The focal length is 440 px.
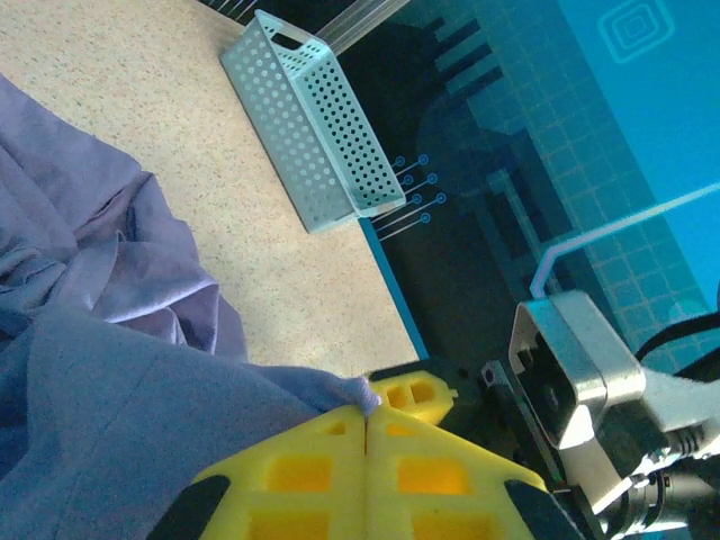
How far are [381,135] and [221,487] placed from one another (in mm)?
769

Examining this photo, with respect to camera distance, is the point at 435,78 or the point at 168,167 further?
the point at 435,78

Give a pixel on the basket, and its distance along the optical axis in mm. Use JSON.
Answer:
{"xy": [306, 117], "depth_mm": 545}

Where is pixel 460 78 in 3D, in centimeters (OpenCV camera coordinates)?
(16.4, -31.0, 70.8)

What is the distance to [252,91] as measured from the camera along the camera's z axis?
0.571m

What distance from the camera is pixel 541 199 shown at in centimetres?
67.4

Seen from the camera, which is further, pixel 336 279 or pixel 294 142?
pixel 336 279

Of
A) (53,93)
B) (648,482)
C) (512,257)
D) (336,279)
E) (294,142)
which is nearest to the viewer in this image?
(648,482)

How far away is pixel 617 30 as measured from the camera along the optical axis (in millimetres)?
603

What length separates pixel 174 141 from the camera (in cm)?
45.2

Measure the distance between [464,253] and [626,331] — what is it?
0.266 meters

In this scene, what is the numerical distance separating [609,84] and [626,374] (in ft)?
2.066

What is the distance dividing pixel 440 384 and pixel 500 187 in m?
0.569

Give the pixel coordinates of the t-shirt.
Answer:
(107, 383)

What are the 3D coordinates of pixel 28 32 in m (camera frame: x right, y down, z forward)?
(-0.275, -0.197, 0.360)

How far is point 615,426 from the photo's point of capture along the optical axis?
138 mm

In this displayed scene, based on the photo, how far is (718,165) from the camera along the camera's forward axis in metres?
0.570

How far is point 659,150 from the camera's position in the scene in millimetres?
598

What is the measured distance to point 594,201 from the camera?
25.28 inches
